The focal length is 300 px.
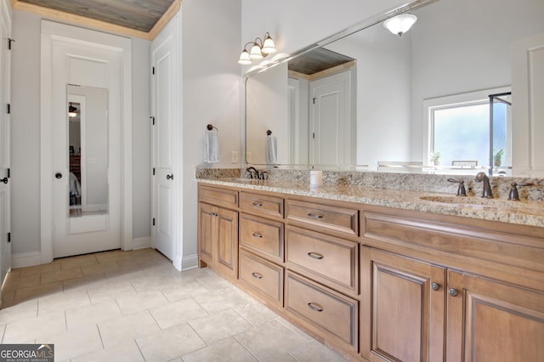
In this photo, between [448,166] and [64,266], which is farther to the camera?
[64,266]

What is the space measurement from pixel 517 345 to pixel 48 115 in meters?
3.94

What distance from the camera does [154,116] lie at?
3.58 metres

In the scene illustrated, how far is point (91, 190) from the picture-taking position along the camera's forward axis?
11.2 feet

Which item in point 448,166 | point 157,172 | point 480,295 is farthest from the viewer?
point 157,172

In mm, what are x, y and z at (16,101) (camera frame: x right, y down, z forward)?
(-2491, -775, 2951)

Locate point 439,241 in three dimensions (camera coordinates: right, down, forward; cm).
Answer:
(63, 23, 113)

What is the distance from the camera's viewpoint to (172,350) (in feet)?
5.49

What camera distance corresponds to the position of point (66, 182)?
10.7 ft

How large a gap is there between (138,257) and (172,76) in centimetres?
197

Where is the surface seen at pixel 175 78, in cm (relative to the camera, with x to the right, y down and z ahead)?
(-95, -101, 298)

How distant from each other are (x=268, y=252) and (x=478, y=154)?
1.33 metres

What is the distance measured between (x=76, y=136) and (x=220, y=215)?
6.62ft

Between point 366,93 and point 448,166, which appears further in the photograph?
point 366,93

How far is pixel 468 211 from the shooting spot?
41.3 inches

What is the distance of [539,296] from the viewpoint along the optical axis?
911 millimetres

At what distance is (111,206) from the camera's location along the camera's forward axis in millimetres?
3539

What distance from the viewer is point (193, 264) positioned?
2.98 m

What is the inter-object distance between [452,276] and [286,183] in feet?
4.47

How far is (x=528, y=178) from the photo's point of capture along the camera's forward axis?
1.40 m

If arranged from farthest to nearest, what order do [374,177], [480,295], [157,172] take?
[157,172] > [374,177] > [480,295]

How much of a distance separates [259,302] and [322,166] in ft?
3.74

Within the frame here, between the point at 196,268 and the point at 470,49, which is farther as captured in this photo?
the point at 196,268
